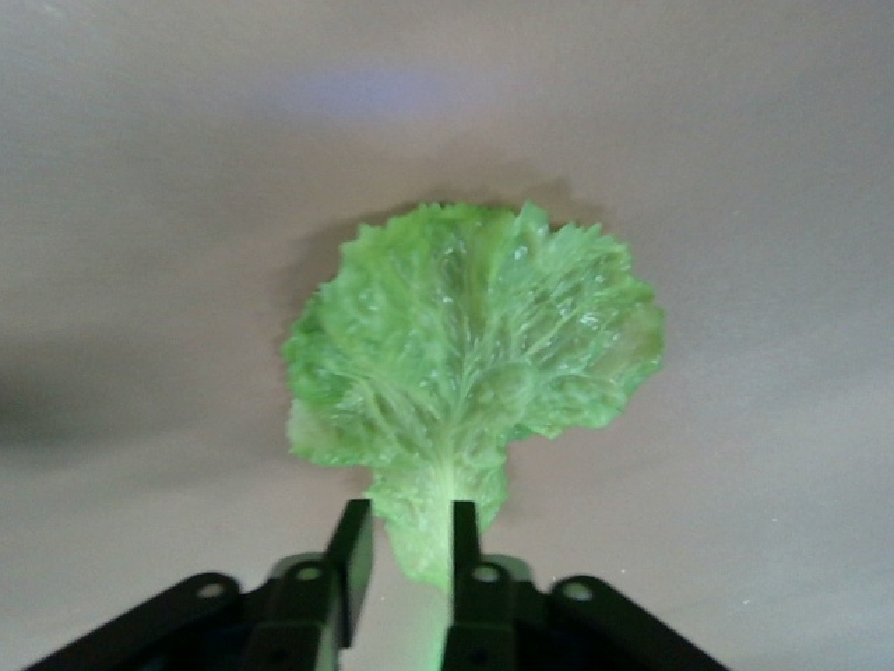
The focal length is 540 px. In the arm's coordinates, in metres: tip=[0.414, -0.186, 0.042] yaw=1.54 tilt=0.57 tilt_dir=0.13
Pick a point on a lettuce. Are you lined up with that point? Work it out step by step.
Lettuce: pixel (470, 329)
Going straight down, the gripper lands at: (413, 511)
Gap right in the image ~ 0.019 m
Gap up in the image ~ 0.060 m
Image right, in the arm's axes = (cos(yaw), sin(yaw)) = (cos(1.54), sin(1.54)) = (0.031, 1.000)
Image up, in the arm's axes = (-sin(yaw), cos(yaw)) = (-1.000, 0.031)
Move = gap right * image right + gap up * image up = 0.019 * (0.031, 1.000) + 0.060 * (-1.000, 0.031) = (-0.059, 0.021) m
New position = tip + move = (0.414, -0.186) + (-0.059, 0.021) = (0.355, -0.165) m
Distance to move = sqrt((-0.059)**2 + 0.021**2) = 0.063 m
Lined up (within 0.02 m)? 0.063 >= 0.02, so no
